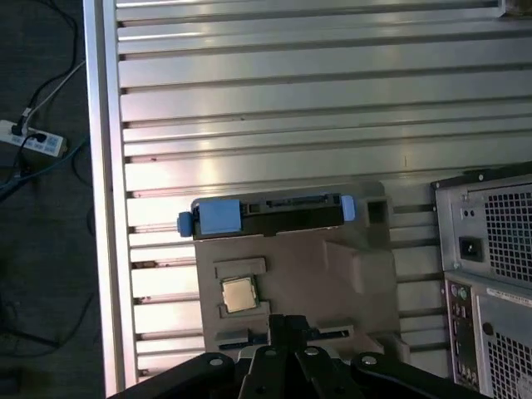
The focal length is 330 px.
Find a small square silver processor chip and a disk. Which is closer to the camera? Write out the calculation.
Small square silver processor chip: at (238, 293), depth ≈ 34.9 cm
Disk: at (274, 214), depth ≈ 21.9 cm
Comparison: 21.9 < 34.9
Answer: disk
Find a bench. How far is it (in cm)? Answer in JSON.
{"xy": [291, 83], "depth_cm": 38.1}
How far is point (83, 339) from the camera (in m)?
1.179
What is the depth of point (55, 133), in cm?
120.8
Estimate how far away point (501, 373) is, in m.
0.289
